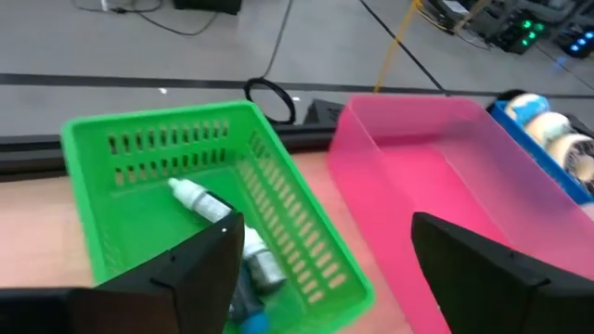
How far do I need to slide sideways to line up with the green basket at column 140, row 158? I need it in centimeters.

11.1 centimeters left

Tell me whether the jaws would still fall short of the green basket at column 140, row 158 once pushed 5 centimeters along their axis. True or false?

true

